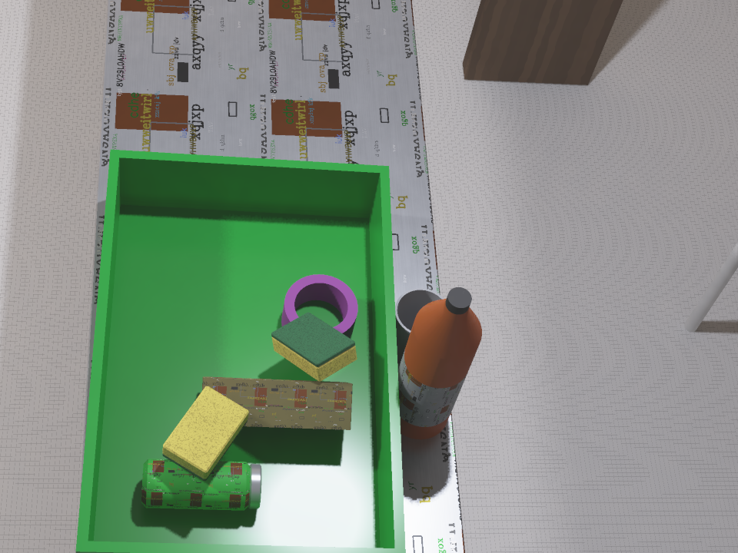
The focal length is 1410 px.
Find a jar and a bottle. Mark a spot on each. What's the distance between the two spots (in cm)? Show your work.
Jar: at (198, 493), depth ≈ 181.6 cm
Bottle: at (437, 363), depth ≈ 178.1 cm
Offset in the image plane ≈ 34.8 cm
Depth offset = 181.6 − 178.1 = 3.5 cm
Straight-line distance = √(offset in the image plane² + depth offset²) = √(34.8² + 3.5²) = 35.0 cm
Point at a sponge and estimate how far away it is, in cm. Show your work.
Position in the image: (205, 433)
Opposite edges: (181, 466), (228, 399)
Apparent size = √((228 − 181)² + (466 − 399)²) = 82 px
Real size ≈ 10.6 cm
Depth = focal length × real size ÷ apparent size = 1410 × 10.6 ÷ 82 = 182.3 cm
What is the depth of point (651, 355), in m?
2.992
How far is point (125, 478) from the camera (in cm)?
187.1
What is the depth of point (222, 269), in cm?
206.2
